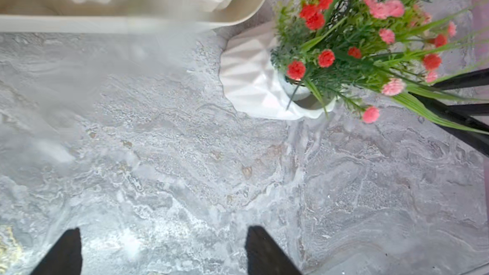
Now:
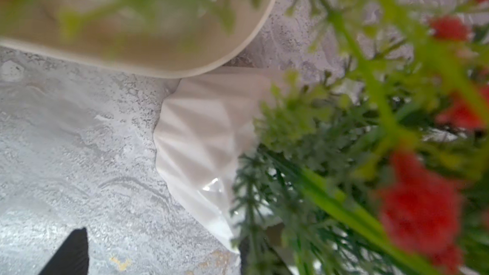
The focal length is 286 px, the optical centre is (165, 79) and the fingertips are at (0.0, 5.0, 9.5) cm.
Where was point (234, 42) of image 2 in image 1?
[253, 7]
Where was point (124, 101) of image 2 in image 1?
[199, 59]
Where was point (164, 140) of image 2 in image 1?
[227, 74]
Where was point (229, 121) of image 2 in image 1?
[261, 45]
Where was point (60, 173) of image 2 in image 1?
[175, 105]
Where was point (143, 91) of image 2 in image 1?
[208, 52]
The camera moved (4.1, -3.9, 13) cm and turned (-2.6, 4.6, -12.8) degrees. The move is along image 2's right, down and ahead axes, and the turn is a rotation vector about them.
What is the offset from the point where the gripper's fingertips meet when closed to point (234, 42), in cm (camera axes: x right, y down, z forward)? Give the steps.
Same point in image 1: (253, 7)
Lens distortion: small, but non-square pixels can throw off triangulation
Estimated depth ≈ 10.8 cm
Right of the camera = (x - centre x) * depth / focal length = (234 - 165) * 10.8 / 286 = 2.6 cm
Down from the camera = (y - centre y) * depth / focal length = (42 - 79) * 10.8 / 286 = -1.4 cm
Offset = (right, down, depth) - fingertips = (2.6, -1.4, 10.8) - (0.0, 5.0, 9.5) = (2.6, -6.4, 1.3) cm
Between the fingers? no
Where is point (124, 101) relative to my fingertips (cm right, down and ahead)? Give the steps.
Same point in image 1: (199, 59)
Lens distortion: small
Corrected for the turn = (199, 59) rotated by (2.6, -4.6, 12.8) degrees = (181, 52)
Shift in x = 181 - 124 = 57 px
Pixels from centre = 181 - 165 = 16 px
Depth = (focal length * move right - pixels from centre * move ahead) / shift = (286 * 4.1 - 16 * 13) / 57 = (1172.6 - 208) / 57 = 964.6 / 57 = 16.9 cm
Right of the camera = (x - centre x) * depth / focal length = (124 - 165) * 16.9 / 286 = -2.4 cm
Down from the camera = (y - centre y) * depth / focal length = (101 - 79) * 16.9 / 286 = 1.3 cm
Offset = (right, down, depth) - fingertips = (-2.4, 1.3, 16.9) - (0.0, 5.0, 9.5) = (-2.4, -3.7, 7.4) cm
Between the fingers? no
